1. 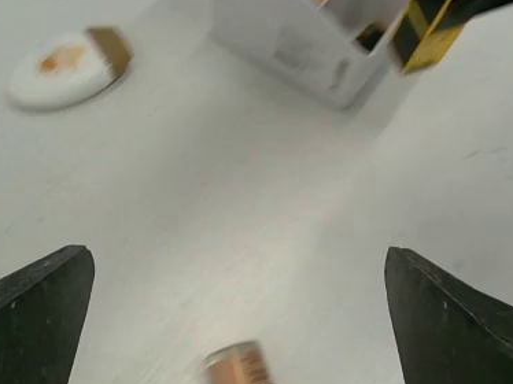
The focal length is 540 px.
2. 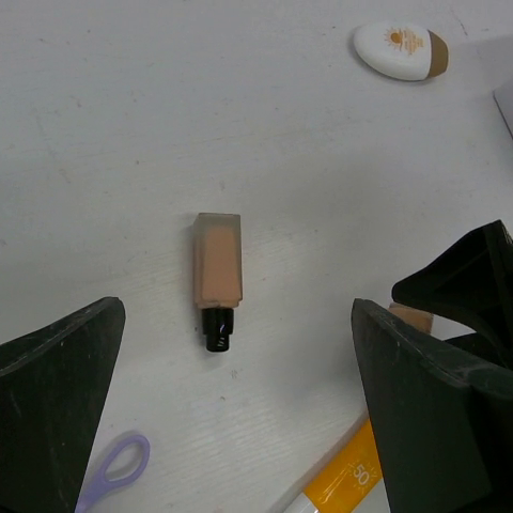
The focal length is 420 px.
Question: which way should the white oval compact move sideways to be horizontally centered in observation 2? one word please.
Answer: Left

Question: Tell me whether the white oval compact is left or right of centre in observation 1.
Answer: Left

